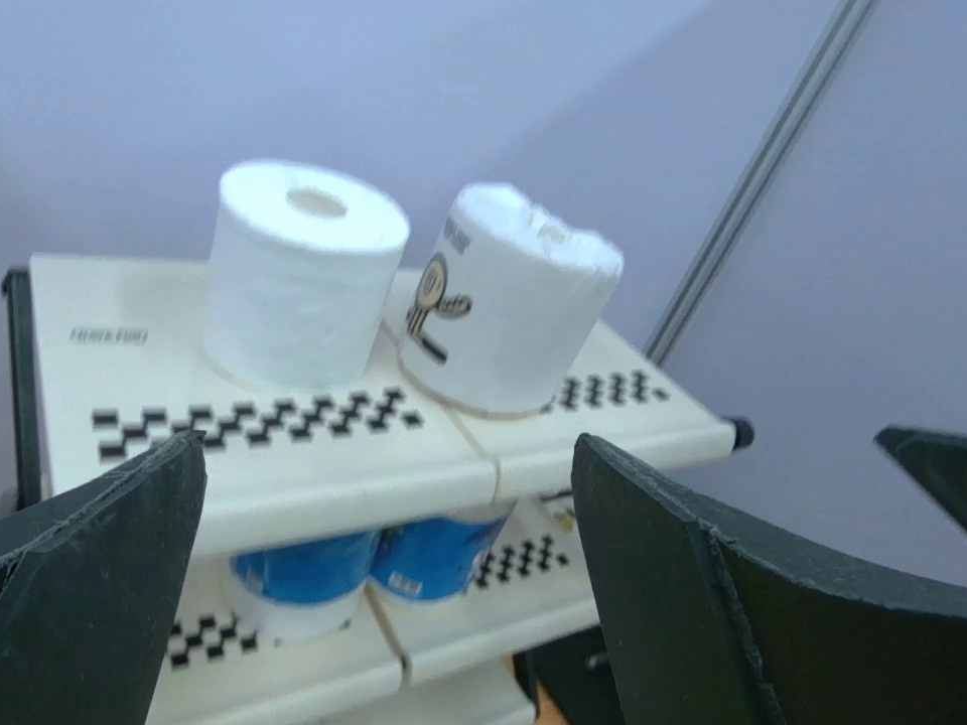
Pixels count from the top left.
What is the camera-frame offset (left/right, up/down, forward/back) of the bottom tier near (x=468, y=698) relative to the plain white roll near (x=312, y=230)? Right: 12.5 cm; down: 42.8 cm; forward: 36.4 cm.
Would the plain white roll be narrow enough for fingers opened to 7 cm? No.
